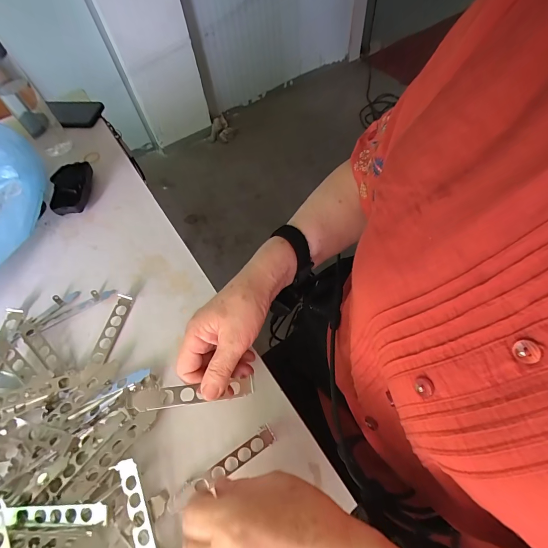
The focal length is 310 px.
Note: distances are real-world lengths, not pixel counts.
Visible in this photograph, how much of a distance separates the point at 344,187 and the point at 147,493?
0.40 m

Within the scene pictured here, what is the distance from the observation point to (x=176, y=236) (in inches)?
18.66

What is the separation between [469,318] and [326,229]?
0.20 m

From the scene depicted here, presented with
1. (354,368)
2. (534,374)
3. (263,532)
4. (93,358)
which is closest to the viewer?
(534,374)

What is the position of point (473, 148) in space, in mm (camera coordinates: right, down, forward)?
(124, -78, 192)

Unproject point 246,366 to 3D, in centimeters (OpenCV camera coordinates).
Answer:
(-2.9, 10.0, 33.4)

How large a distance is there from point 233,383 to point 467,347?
0.719 feet

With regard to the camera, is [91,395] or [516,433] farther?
[91,395]

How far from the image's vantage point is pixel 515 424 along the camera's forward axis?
0.536 feet

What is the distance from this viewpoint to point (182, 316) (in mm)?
407

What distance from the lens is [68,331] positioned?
1.325 ft

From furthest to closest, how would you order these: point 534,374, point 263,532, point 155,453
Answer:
point 155,453
point 263,532
point 534,374

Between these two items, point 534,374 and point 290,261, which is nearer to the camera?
point 534,374

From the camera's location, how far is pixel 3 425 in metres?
0.35

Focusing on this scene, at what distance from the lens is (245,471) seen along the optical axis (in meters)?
0.31

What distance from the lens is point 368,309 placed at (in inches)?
9.47

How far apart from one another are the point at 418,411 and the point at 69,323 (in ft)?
1.38

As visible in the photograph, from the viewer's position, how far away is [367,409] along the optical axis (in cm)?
29.6

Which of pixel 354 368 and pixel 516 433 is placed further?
pixel 354 368

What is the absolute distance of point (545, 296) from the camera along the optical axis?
0.16 m

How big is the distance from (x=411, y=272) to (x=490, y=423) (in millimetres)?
96

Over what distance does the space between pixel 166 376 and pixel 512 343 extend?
0.34m

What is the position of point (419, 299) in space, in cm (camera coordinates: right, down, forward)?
(9.7, 1.7, 20.5)
